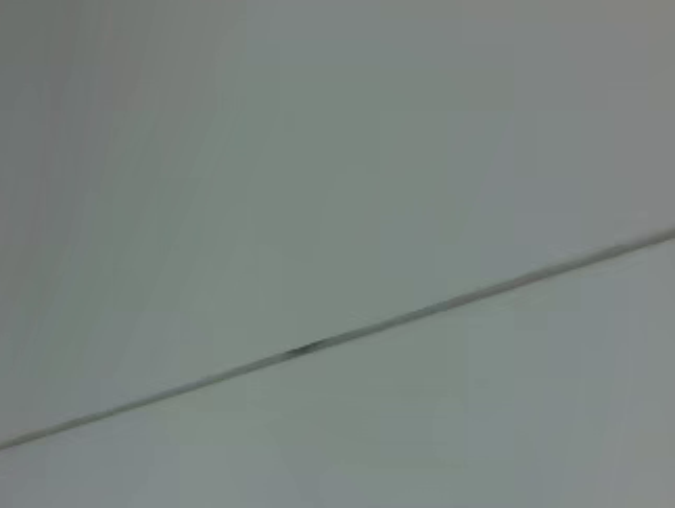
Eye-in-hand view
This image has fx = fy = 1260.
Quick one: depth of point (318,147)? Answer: Looks like 498 millimetres.
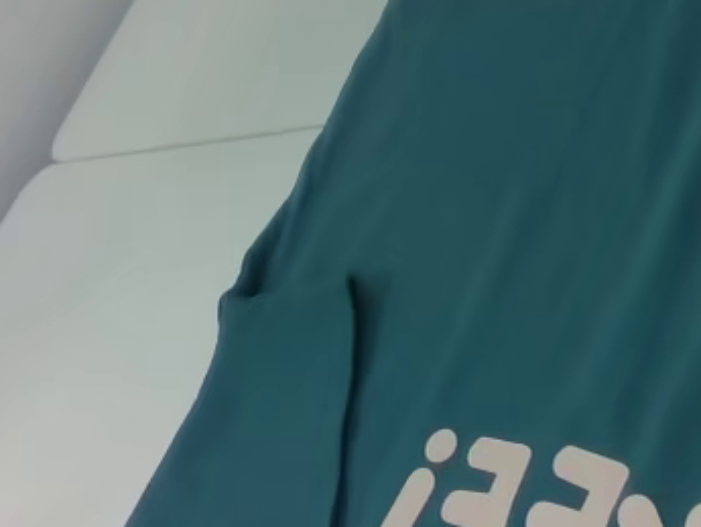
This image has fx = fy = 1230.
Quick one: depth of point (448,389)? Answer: Looks like 466 millimetres.
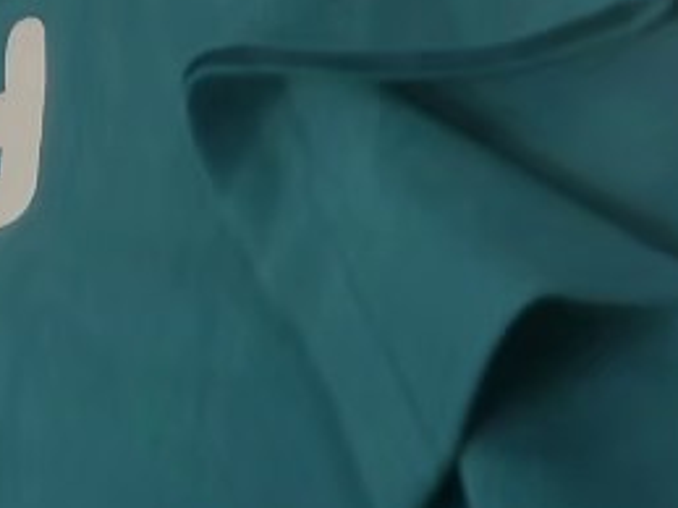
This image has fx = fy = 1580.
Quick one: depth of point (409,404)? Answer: Looks like 243 millimetres.
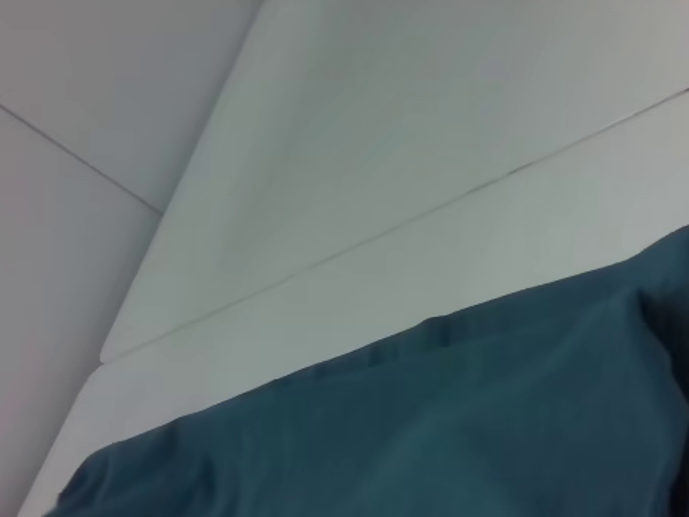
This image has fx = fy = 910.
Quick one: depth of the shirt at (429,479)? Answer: Looks like 422 millimetres.
